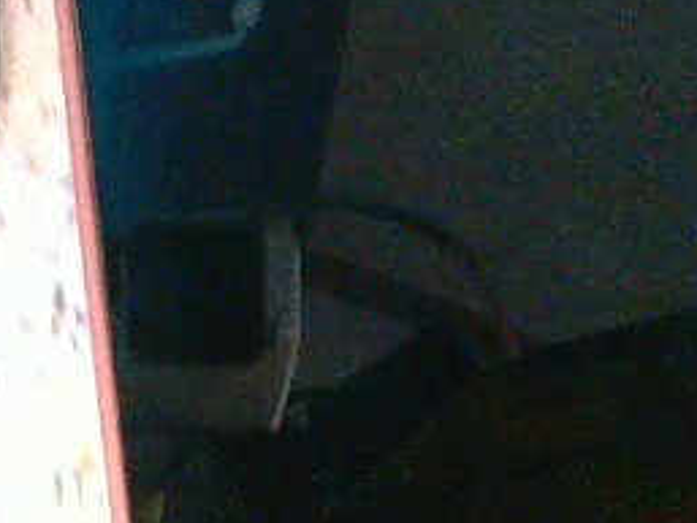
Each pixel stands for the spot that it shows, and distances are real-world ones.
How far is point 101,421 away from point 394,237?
52 millimetres

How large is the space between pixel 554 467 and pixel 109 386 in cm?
5.3

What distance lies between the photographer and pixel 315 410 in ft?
0.310

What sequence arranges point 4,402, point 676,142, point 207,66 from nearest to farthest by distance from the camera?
point 676,142, point 207,66, point 4,402

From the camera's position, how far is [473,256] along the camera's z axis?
0.084 meters

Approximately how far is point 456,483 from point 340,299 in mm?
18

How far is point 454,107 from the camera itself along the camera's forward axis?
8.2 cm

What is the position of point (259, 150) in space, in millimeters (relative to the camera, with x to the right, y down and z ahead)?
(-8, -10, 93)

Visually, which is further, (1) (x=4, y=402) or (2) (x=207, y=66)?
(1) (x=4, y=402)

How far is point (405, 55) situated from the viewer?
8.3 centimetres

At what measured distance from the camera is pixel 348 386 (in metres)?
0.092

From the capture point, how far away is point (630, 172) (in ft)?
0.247

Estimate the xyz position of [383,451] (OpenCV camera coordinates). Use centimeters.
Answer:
(0.3, 1.6, 9.1)

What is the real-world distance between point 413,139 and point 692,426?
0.030 m

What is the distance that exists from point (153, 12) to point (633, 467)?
2.22 inches

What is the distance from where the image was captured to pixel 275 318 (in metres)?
0.095

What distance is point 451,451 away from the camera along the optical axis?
87 millimetres

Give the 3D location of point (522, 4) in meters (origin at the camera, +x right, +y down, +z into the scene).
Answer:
(0.013, -0.019, 0.077)

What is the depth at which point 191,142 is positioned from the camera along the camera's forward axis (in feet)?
0.316

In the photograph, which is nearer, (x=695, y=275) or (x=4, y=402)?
(x=695, y=275)

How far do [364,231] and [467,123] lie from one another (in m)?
0.013

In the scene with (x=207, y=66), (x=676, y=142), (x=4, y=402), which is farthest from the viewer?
(x=4, y=402)
